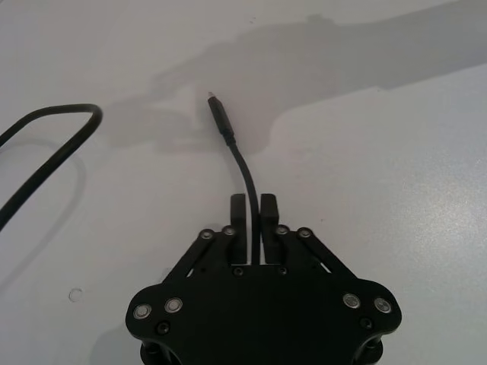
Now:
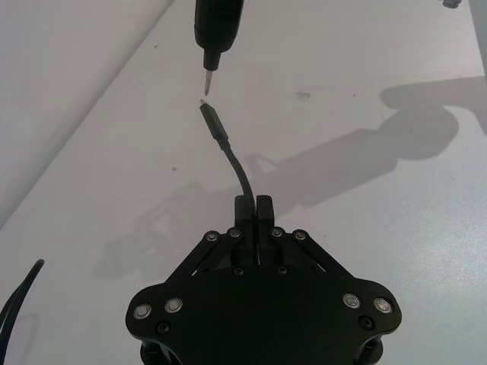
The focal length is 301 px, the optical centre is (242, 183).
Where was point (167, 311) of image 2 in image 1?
on the gripper
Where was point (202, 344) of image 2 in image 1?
on the gripper
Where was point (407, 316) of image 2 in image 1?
[455, 204]
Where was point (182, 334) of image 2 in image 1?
on the gripper
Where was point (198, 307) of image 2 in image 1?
on the gripper
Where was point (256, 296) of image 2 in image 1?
on the gripper
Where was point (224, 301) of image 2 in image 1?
on the gripper
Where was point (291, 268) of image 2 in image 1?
on the gripper
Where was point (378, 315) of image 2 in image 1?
on the gripper
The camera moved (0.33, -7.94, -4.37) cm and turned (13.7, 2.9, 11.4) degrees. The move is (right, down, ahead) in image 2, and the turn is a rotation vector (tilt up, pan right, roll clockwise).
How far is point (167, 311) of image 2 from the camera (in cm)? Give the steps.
Match in image 1: it moves with the camera, so can't triangulate
Depth ≈ 10.5 cm
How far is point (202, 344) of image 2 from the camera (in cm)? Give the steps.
Match in image 1: it moves with the camera, so can't triangulate
Depth ≈ 9.5 cm
